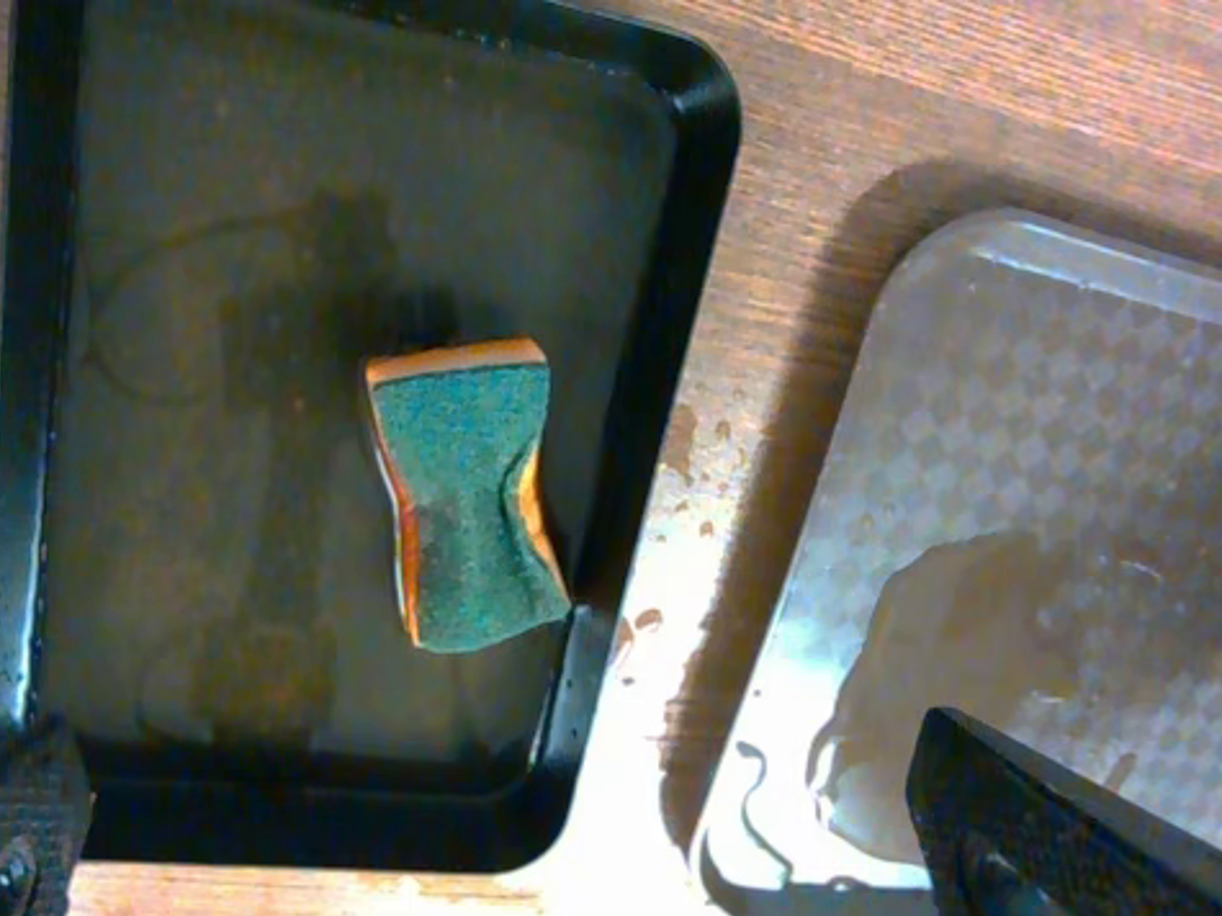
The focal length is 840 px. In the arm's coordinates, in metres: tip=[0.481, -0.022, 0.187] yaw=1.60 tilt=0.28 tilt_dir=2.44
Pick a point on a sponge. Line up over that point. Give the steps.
Sponge: pixel (469, 495)
Going straight down, the gripper lands at: (397, 445)
Gap right in the image ~ 0.022 m
Gap up in the image ~ -0.017 m
Image right, in the arm's axes = (cos(yaw), sin(yaw)) = (cos(1.60), sin(1.60)) = (-0.029, 1.000)
Image up, in the arm's axes = (-sin(yaw), cos(yaw)) = (-1.000, -0.029)
Move = gap right * image right + gap up * image up = 0.022 * (-0.029, 1.000) + (-0.017) * (-1.000, -0.029) = (0.016, 0.022) m
New position = tip + move = (0.481, -0.022) + (0.016, 0.022) = (0.497, 0.000) m
Length of the move = sqrt(0.016**2 + 0.022**2) = 0.027 m
Already lined up (within 0.02 m)? 0.027 >= 0.02, so no
